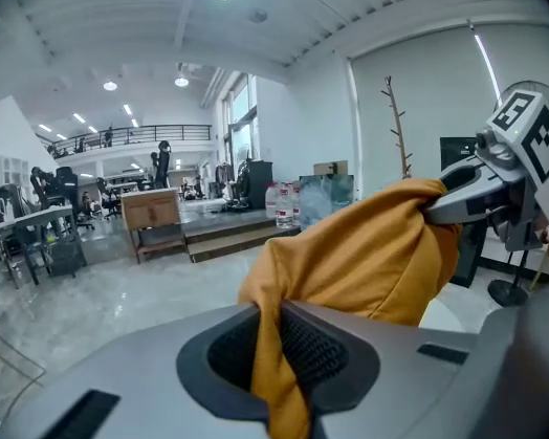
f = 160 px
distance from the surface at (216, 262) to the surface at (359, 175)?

About 2.09 m.

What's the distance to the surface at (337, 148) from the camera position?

About 2.09 m.

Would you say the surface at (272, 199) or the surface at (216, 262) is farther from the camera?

The surface at (272, 199).

